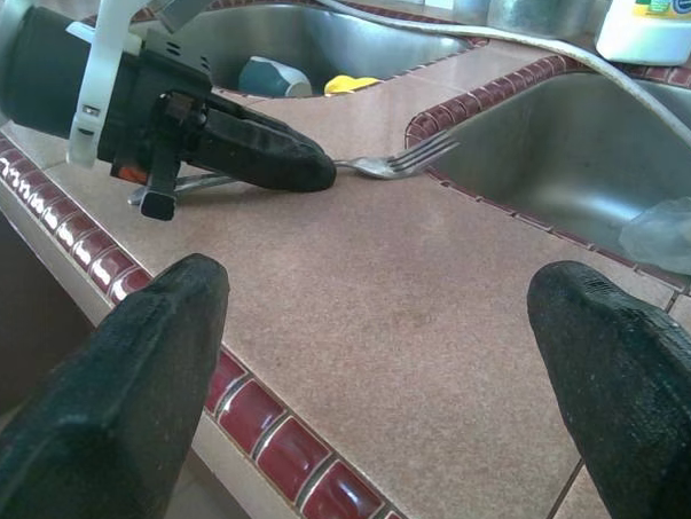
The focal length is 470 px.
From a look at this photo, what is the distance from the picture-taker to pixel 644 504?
66 mm

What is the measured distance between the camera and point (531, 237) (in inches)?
8.39

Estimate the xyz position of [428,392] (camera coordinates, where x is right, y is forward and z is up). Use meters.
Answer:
(0.026, 0.148, -0.043)

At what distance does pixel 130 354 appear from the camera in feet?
0.20

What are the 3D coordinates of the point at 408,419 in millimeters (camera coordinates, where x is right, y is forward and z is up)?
(19, 141, -49)

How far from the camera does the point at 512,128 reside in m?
0.42

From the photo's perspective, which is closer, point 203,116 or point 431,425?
point 431,425

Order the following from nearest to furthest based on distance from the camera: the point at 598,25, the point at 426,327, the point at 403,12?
the point at 426,327
the point at 598,25
the point at 403,12

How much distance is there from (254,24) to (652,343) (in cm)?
76.3

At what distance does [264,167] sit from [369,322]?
0.312ft

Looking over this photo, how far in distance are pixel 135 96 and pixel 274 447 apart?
0.14 m

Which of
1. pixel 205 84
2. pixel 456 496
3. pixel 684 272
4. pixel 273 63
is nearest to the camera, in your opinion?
pixel 456 496

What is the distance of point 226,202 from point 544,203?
1.293 feet

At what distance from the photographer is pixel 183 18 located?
6.99 inches

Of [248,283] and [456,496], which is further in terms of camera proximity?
[248,283]

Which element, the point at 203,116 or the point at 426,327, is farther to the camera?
the point at 203,116

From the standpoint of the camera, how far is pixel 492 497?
123 mm

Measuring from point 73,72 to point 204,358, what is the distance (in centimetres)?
14.7

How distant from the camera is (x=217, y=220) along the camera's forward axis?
0.734 feet

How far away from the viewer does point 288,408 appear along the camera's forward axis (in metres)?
0.14

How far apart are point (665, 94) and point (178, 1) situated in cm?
44.4

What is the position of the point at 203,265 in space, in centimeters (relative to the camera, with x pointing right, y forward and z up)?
(-2.8, 9.1, -0.1)

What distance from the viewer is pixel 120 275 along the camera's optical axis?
0.632ft
